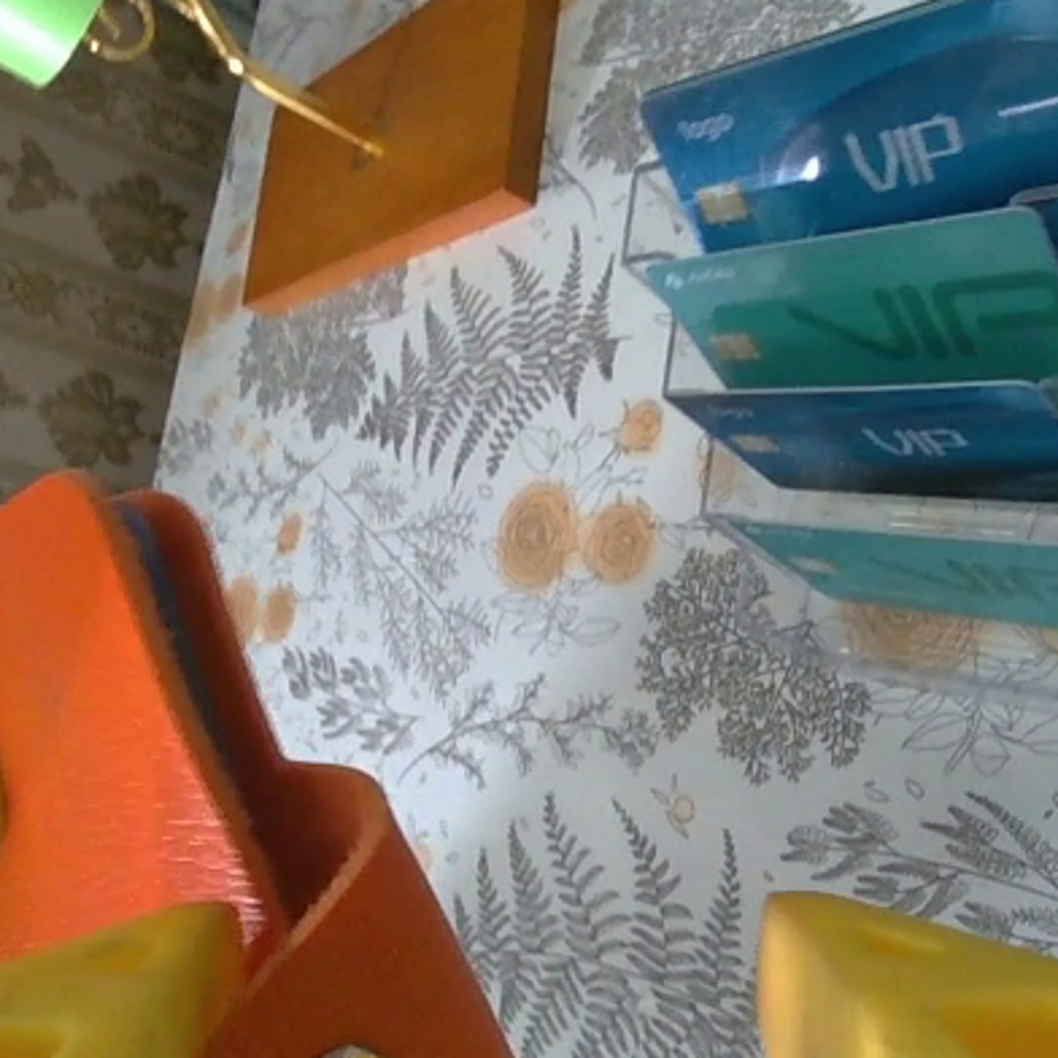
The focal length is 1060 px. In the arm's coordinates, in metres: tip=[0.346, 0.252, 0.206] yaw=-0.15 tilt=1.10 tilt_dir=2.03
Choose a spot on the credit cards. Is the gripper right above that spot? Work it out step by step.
Credit cards: pixel (889, 306)
Spot straight below the gripper: (504, 948)
Error right in the image ≈ -0.003 m
Error up in the image ≈ 0.117 m
Image right, in the arm's axes = (cos(yaw), sin(yaw)) = (cos(-0.15), sin(-0.15)) = (0.989, -0.149)
Image up, in the arm's axes = (-sin(yaw), cos(yaw)) = (0.149, 0.989)
Move = error right * image right + error up * image up = -0.003 * (0.989, -0.149) + 0.117 * (0.149, 0.989) = (0.014, 0.116) m
New position = tip + move = (0.346, 0.252) + (0.014, 0.116) = (0.360, 0.368) m
Distance to move = sqrt(0.014^2 + 0.116^2) = 0.117 m
Lined up (within 0.02 m)? 0.117 >= 0.02, so no
